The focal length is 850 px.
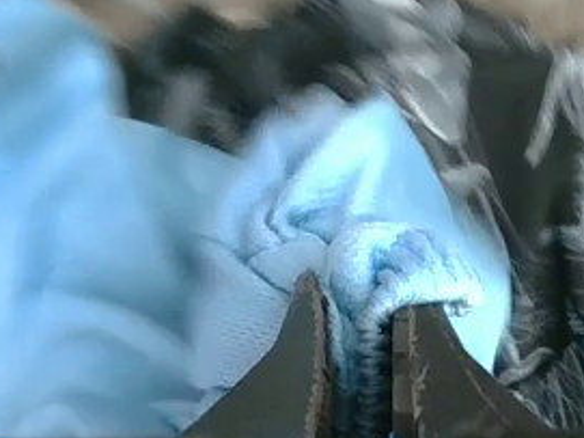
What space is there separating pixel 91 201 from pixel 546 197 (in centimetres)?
14.0

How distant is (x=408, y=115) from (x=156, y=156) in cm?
8.4

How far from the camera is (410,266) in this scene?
134 mm

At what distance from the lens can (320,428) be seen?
3.42 inches

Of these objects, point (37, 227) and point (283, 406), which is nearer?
point (283, 406)

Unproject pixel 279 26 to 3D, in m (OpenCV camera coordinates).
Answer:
(-0.004, -0.061, 0.268)

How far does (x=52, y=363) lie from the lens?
264 mm

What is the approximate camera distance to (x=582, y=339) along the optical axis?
0.25m

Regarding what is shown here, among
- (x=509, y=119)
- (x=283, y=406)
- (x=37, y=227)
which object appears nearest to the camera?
(x=283, y=406)

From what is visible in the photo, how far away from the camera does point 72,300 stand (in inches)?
10.40

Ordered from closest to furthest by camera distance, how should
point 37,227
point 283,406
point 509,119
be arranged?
point 283,406, point 509,119, point 37,227

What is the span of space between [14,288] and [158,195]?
0.05m

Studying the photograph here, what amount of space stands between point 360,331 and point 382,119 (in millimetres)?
81

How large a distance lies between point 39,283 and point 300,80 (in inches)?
3.97

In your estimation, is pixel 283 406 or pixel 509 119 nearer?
pixel 283 406

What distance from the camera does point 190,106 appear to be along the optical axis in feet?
0.99

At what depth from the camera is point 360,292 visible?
0.432 feet

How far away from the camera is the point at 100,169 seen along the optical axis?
0.897 ft

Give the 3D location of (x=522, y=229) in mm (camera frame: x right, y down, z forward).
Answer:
(70, 3, 250)

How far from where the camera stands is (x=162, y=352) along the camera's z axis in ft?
0.83

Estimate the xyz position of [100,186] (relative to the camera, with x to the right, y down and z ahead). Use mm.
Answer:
(-59, -10, 272)

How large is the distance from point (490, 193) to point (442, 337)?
0.14 metres
